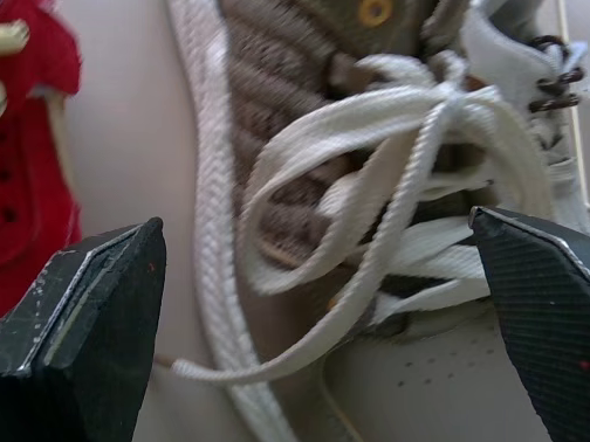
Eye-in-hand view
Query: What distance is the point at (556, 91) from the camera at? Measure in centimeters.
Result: Its depth is about 22.3 centimeters.
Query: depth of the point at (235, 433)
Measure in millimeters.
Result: Roughly 149 millimeters from the viewpoint.
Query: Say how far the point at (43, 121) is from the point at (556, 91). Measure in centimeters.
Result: ~22.1 centimeters
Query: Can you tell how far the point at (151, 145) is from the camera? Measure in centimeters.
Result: The point at (151, 145) sits about 16.2 centimeters away.
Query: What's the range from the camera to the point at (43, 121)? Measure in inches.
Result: The depth is 4.6 inches.
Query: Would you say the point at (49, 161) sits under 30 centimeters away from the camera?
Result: Yes
